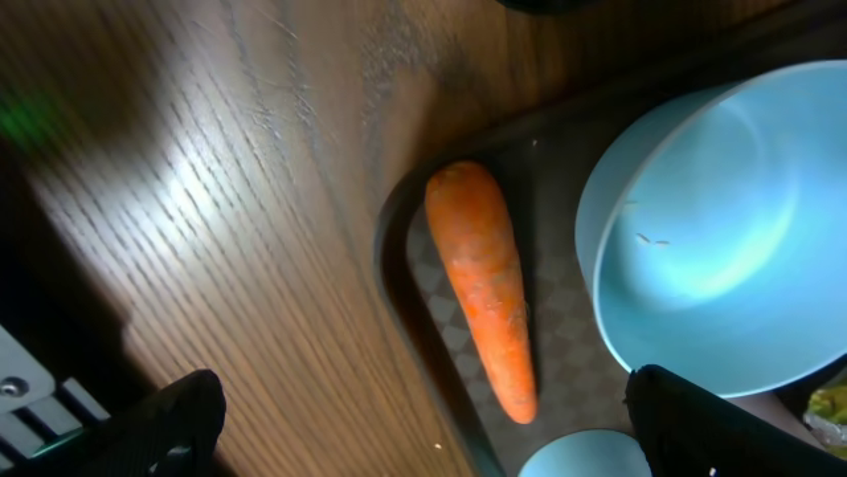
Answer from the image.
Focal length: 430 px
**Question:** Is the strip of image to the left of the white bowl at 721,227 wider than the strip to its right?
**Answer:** Yes

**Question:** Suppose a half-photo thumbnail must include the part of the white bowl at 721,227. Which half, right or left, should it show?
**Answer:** Right

